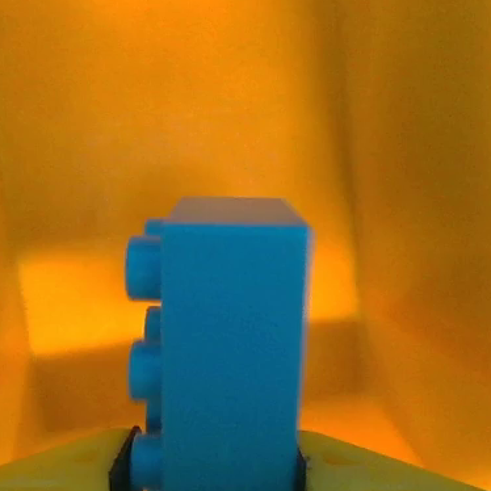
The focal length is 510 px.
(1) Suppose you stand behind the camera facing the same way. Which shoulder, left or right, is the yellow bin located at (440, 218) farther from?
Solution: Left.
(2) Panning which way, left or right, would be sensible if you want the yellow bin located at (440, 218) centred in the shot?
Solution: Right.
